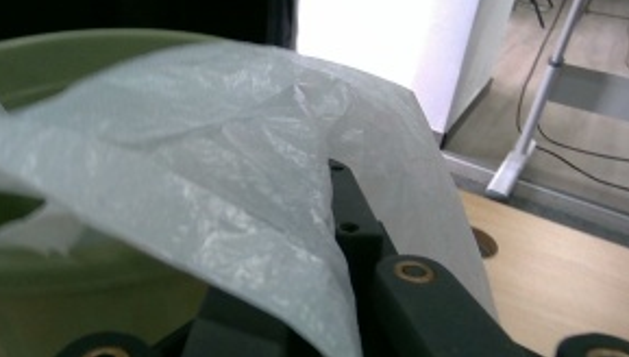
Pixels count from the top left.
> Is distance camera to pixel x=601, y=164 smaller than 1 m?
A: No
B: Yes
A
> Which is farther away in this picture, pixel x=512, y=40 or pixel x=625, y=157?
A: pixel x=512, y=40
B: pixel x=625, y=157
A
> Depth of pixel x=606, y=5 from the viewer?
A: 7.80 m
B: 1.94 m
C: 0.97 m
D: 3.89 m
D
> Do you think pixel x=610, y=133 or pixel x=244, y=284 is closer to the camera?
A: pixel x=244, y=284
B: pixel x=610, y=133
A
